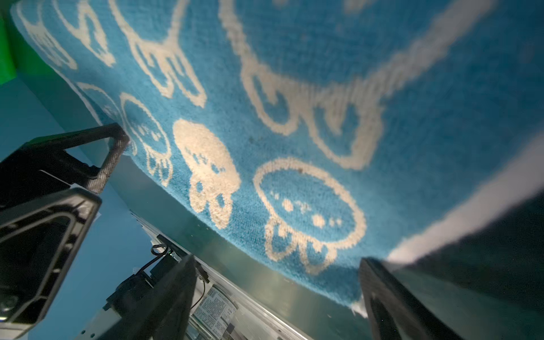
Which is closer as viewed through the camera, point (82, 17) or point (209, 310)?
point (82, 17)

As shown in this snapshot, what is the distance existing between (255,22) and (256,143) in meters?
0.044

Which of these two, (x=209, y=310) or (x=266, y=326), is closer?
(x=266, y=326)

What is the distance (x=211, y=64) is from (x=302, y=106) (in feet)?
0.126

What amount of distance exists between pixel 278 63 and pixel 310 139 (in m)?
0.028

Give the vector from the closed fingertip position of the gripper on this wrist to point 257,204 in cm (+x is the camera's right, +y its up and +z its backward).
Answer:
(-0.9, 2.6, -1.8)

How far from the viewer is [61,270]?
110mm

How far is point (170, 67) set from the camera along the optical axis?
0.275 feet

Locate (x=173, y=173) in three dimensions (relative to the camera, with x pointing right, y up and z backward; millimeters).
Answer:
(-78, -10, -149)

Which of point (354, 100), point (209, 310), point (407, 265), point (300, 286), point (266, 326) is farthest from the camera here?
point (209, 310)

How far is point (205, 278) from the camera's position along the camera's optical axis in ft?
1.348

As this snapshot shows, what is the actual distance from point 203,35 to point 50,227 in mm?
127

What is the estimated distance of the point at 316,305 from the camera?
169 millimetres

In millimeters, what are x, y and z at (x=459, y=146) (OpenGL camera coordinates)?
(51, 3, -52)

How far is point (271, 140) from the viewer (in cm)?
8.3

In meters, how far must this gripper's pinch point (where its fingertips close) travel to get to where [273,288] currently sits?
0.138

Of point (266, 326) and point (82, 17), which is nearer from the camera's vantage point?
point (82, 17)

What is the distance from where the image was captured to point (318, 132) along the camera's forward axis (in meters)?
0.070

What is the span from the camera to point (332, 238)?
0.307 feet

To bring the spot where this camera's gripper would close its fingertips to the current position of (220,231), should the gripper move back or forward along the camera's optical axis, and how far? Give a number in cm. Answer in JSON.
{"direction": "forward", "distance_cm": 5.0}

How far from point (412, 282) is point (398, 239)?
0.100 feet

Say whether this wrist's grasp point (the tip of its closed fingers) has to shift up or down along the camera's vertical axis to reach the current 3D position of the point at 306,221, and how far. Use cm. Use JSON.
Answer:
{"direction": "up", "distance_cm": 2.1}

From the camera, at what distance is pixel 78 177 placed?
0.175 metres

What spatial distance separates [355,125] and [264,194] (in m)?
0.059

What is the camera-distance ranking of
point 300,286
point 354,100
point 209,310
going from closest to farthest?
point 354,100 → point 300,286 → point 209,310

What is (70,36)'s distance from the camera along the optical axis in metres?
0.112

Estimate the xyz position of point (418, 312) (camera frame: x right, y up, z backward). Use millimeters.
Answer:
(47, -46, -62)
